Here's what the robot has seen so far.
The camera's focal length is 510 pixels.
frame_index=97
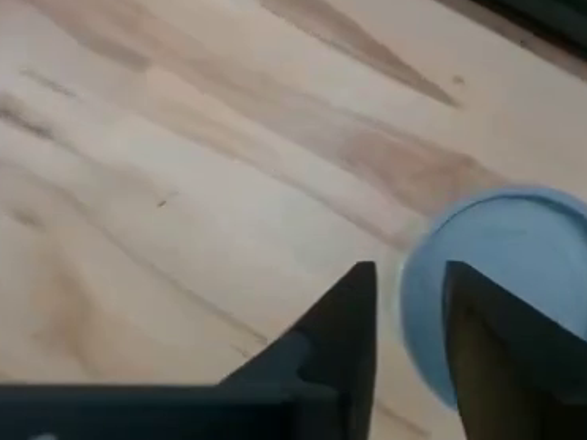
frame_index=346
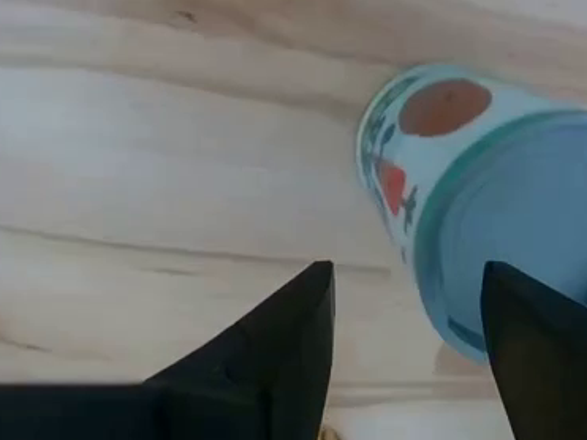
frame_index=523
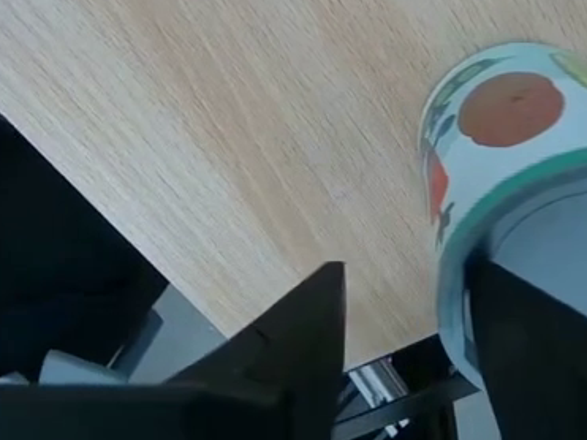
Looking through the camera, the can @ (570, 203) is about 4 inches away.
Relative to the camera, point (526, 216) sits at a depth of 4 inches.
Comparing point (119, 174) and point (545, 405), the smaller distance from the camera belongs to point (545, 405).
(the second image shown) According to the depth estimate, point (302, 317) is 3 inches from the camera.
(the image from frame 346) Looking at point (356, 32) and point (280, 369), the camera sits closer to point (280, 369).
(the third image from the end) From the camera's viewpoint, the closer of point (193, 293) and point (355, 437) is point (355, 437).
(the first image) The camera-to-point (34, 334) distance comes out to 9 inches.
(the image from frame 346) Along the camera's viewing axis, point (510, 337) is 3 inches out.
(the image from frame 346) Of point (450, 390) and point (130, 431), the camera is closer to point (130, 431).
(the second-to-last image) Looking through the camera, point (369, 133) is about 7 inches away.
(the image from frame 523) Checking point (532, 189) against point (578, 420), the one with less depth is point (578, 420).
